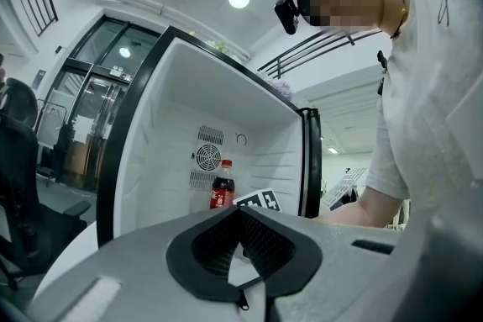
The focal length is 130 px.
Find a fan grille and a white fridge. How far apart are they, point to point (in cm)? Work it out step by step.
Fan grille: pixel (207, 156), depth ≈ 38.9 cm
White fridge: pixel (165, 141), depth ≈ 32.3 cm
Gap in the image plane ≈ 11.5 cm
Depth gap = 38.9 - 32.3 = 6.6 cm
Straight-line distance = sqrt(gap in the image plane^2 + depth gap^2) = sqrt(11.5^2 + 6.6^2) = 13.3 cm
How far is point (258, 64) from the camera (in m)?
3.162
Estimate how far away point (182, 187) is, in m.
0.338
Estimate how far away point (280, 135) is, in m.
0.412
